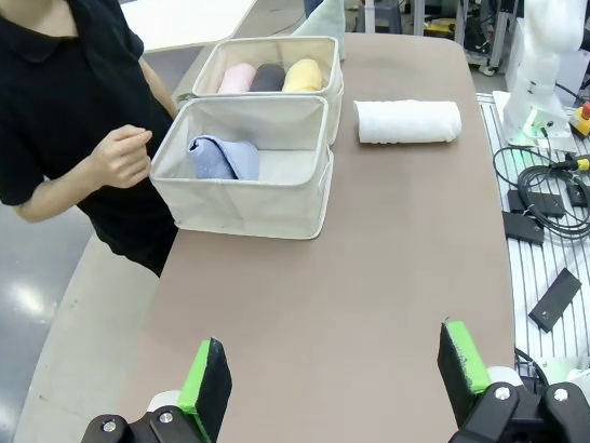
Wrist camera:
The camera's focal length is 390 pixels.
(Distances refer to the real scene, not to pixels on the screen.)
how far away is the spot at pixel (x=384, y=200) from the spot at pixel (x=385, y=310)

10.7 centimeters

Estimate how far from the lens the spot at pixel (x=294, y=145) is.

37.8 centimeters

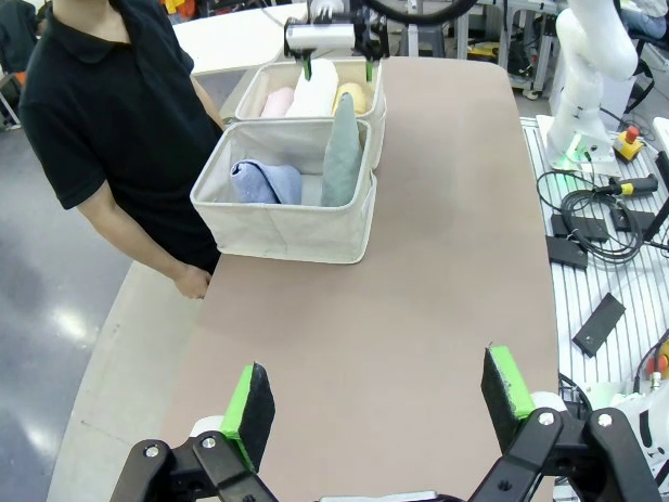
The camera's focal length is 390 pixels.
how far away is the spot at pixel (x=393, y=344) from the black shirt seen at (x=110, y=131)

28.4 centimeters

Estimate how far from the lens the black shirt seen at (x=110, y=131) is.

27.6 centimeters

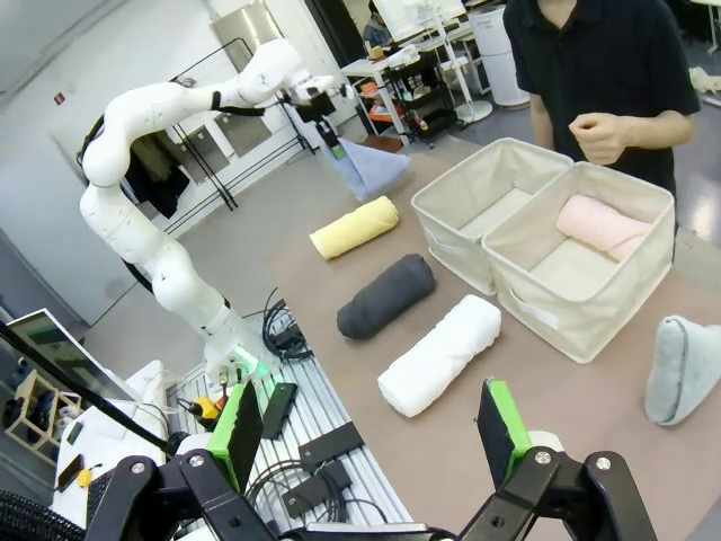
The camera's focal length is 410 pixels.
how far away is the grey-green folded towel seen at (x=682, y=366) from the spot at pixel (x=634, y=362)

16.8 centimeters

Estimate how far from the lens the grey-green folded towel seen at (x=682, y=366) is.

35.3 centimeters

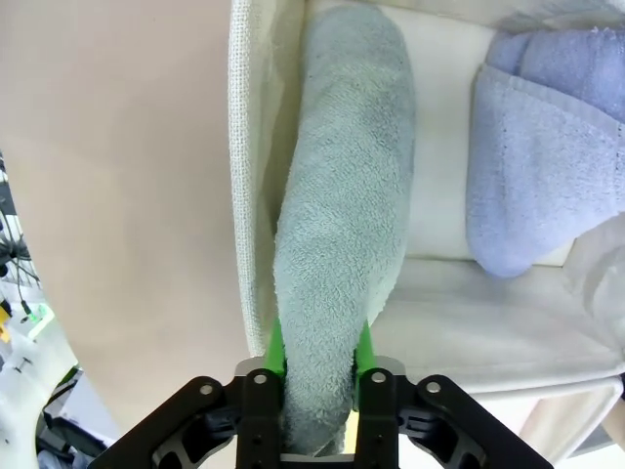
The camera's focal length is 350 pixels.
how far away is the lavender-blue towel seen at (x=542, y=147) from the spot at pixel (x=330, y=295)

13.1 centimeters

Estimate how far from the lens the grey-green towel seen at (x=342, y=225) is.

12.9 centimeters

